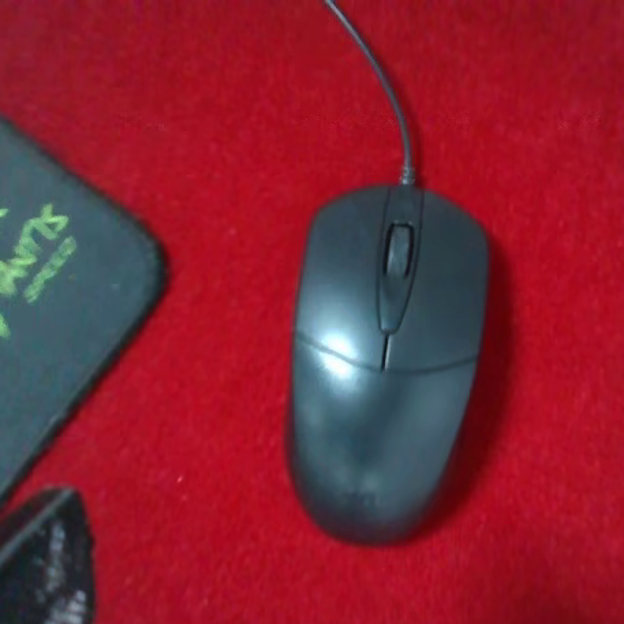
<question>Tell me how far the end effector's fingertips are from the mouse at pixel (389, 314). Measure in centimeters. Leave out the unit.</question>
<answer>12.7</answer>
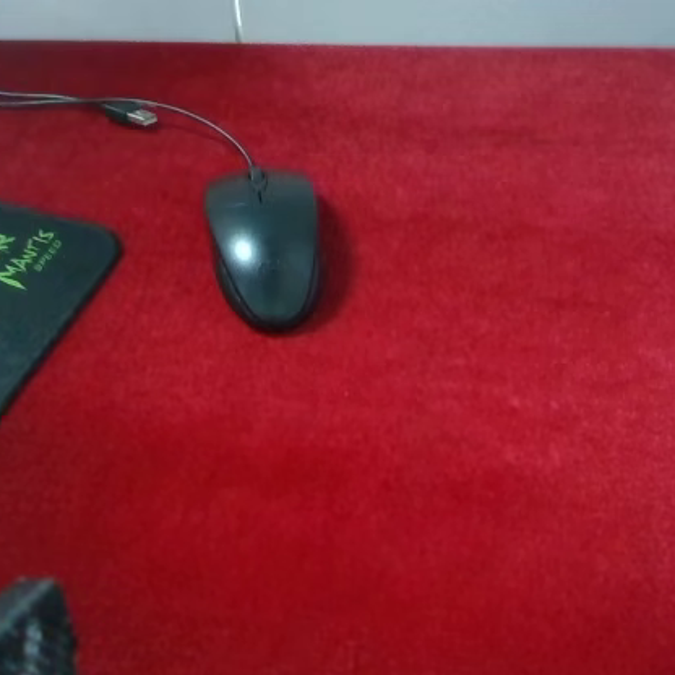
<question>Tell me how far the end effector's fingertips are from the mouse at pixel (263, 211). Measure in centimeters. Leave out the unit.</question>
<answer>39.2</answer>
